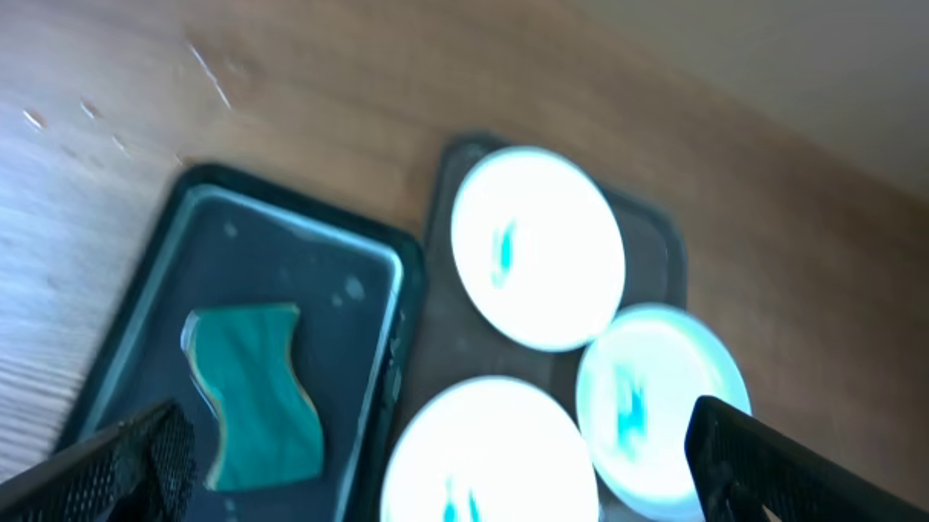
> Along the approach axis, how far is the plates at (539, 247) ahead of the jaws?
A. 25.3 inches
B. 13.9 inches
B
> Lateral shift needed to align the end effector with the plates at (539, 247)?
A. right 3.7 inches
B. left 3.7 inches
A
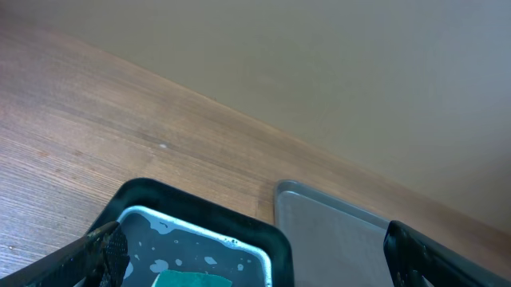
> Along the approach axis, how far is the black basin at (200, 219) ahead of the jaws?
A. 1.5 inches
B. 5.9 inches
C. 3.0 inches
B
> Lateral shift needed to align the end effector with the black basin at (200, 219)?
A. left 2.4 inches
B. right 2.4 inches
A
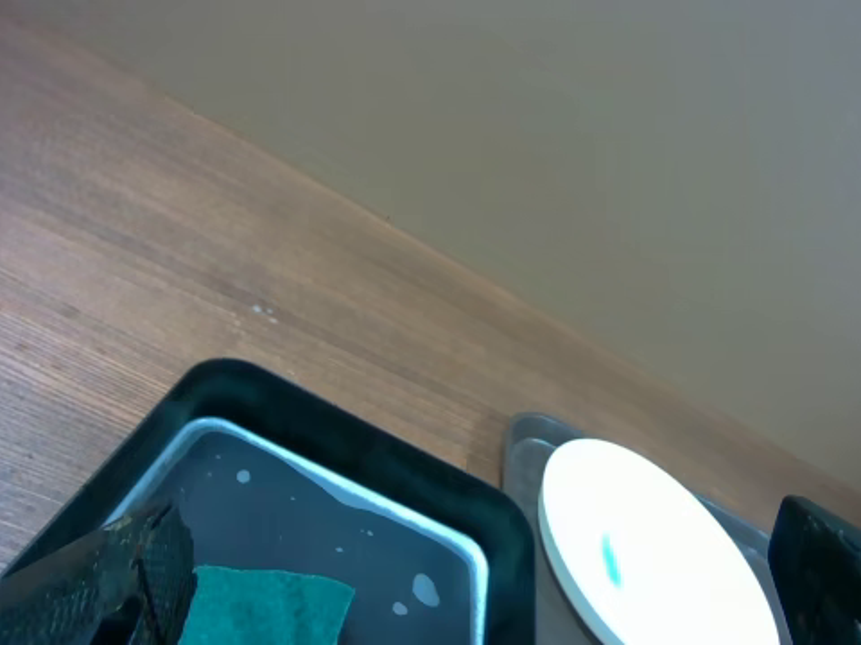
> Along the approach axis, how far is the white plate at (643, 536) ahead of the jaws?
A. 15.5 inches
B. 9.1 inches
B
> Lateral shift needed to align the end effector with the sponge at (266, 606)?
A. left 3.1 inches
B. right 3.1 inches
A
